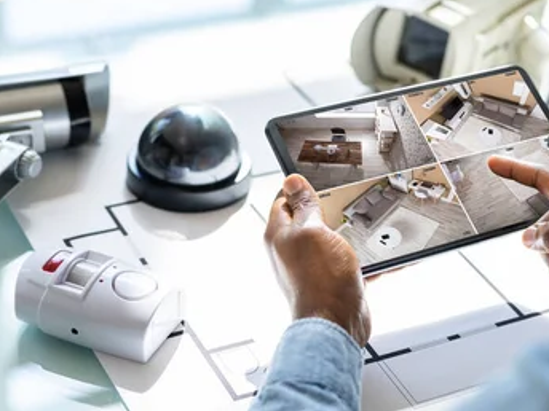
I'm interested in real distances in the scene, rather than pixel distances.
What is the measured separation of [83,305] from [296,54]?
1.75 feet

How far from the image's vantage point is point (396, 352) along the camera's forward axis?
1037 mm

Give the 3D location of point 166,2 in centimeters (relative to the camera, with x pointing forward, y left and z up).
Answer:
(154, 13, 24)

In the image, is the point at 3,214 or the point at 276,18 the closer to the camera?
the point at 3,214

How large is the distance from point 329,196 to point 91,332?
23 centimetres

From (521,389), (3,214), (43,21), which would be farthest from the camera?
(43,21)

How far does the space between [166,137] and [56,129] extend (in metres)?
0.12

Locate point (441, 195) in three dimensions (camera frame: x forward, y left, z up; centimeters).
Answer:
(110, -14, 1)

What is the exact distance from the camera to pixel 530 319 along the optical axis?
108 centimetres

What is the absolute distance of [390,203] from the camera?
108cm

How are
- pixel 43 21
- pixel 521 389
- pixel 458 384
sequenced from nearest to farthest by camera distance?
1. pixel 521 389
2. pixel 458 384
3. pixel 43 21

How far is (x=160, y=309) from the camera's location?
3.35ft

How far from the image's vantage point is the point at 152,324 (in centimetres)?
101

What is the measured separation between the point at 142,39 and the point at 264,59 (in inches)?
5.7

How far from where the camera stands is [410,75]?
4.50ft

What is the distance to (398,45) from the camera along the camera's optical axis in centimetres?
138

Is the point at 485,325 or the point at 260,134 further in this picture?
the point at 260,134

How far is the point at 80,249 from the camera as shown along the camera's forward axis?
3.72 feet

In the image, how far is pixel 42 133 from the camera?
1231 mm

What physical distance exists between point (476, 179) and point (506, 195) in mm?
30

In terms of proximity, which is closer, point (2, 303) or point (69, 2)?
point (2, 303)

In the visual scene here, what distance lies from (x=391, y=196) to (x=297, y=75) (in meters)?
0.37

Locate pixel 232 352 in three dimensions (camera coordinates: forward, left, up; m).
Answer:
(1.04, 0.03, -0.12)
